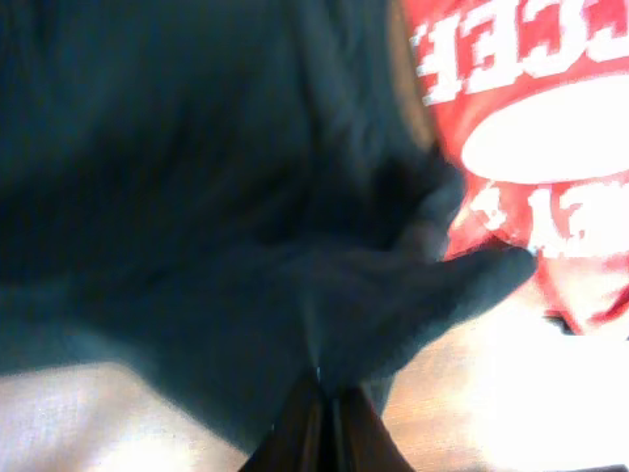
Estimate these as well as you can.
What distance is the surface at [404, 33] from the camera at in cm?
31
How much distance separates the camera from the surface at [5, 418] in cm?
42
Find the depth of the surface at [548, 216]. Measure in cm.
28
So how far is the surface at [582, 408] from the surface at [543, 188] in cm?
18
